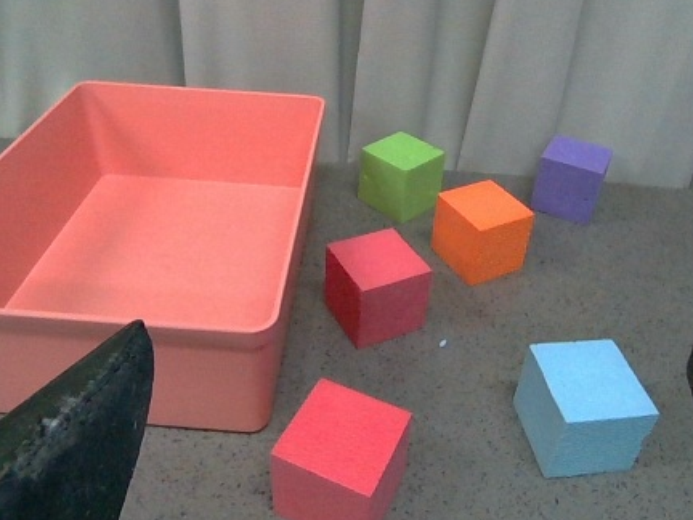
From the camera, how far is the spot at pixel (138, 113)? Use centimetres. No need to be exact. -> 64
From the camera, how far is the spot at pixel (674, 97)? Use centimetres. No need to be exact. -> 67
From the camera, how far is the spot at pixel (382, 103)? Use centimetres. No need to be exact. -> 69
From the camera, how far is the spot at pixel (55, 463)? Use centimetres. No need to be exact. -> 7
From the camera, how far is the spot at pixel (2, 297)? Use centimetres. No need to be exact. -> 51
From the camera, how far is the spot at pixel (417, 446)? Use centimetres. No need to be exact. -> 43
